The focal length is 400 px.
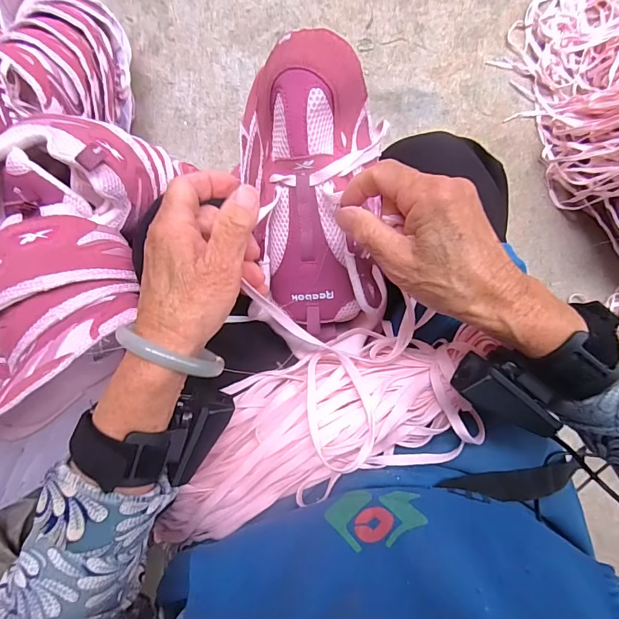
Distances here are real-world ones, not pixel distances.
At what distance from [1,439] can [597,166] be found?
882 millimetres

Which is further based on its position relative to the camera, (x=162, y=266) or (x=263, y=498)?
(x=263, y=498)

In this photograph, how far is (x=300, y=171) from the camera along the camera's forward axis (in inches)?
11.53

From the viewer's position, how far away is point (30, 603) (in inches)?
8.68

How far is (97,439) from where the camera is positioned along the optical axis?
0.231 meters

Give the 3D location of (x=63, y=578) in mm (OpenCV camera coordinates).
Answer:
(-138, 151, 224)

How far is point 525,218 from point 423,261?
0.642 meters

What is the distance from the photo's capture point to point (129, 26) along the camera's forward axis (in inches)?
30.75

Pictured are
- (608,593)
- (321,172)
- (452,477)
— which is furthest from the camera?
(452,477)

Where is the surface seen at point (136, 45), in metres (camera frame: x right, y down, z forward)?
(-0.339, -0.517, 0.781)

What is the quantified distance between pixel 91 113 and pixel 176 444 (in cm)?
61.3

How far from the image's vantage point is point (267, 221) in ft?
1.009

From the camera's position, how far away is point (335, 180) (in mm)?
297

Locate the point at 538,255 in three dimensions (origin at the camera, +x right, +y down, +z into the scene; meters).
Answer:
(0.431, -0.102, 0.753)

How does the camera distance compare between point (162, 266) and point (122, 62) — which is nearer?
point (162, 266)

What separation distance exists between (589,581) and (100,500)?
0.272m

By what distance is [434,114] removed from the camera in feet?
2.500

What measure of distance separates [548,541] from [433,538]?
80 millimetres

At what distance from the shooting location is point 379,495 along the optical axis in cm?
27.8

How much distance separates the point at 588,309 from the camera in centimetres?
23.7

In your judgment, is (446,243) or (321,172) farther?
(321,172)

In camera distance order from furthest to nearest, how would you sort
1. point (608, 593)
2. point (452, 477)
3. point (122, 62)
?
point (122, 62) → point (452, 477) → point (608, 593)

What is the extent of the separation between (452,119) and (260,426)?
0.706m
